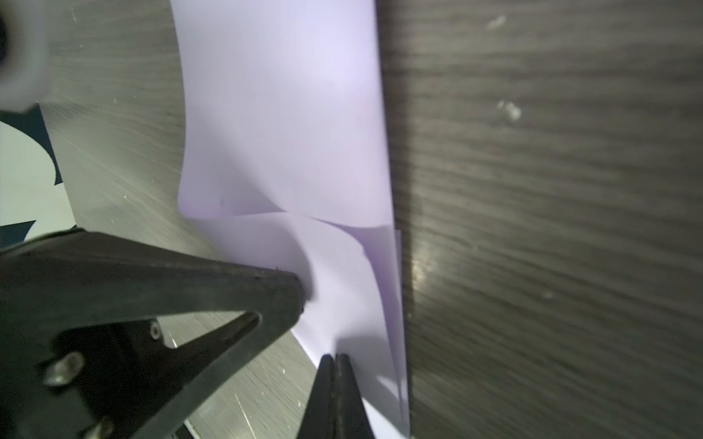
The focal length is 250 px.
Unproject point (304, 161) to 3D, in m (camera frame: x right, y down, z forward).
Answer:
(-0.015, -0.016, 0.077)

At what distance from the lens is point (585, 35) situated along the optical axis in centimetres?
4.3

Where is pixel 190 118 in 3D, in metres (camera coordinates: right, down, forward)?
(-0.071, -0.042, 0.108)

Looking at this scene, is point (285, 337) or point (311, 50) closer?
point (311, 50)

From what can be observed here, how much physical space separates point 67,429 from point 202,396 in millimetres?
31

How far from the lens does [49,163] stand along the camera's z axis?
375mm

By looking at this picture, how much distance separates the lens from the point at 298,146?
76mm

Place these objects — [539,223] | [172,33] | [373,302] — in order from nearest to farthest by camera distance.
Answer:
[539,223] → [373,302] → [172,33]

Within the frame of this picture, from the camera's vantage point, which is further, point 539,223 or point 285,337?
point 285,337

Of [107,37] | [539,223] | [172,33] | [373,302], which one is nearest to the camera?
[539,223]

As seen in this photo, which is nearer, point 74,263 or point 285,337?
point 74,263

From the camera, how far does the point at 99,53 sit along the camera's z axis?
15.3 centimetres

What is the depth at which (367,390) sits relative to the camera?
0.088 m

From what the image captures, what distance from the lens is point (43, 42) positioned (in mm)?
223

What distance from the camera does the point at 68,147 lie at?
0.877ft

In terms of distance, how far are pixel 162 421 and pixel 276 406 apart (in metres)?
0.072

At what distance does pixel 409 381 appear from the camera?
0.260ft

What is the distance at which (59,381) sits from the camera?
0.058m

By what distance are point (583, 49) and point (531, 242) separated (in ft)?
0.105

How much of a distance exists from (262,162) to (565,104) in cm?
8.0

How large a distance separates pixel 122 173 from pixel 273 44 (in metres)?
0.192

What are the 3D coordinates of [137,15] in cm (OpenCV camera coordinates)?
(-10.3, -9.2, 11.6)
